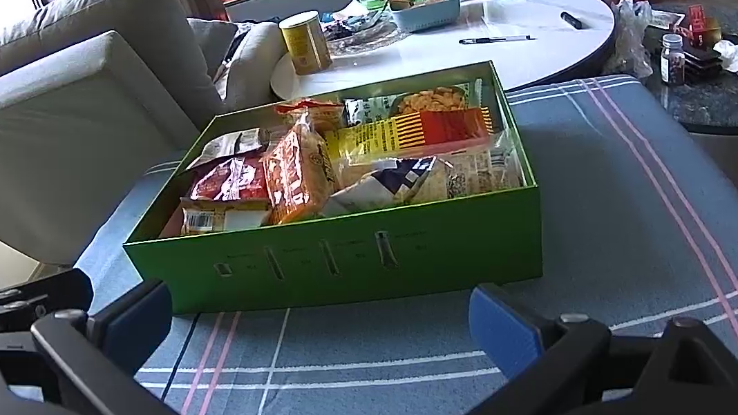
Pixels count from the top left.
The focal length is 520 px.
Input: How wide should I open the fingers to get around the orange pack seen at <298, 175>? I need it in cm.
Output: 4.5 cm
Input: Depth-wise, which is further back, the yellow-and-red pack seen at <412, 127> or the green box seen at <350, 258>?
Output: the yellow-and-red pack
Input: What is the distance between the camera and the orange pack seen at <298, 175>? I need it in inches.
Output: 12.3 in
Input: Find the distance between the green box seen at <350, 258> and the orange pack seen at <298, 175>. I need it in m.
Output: 0.059 m
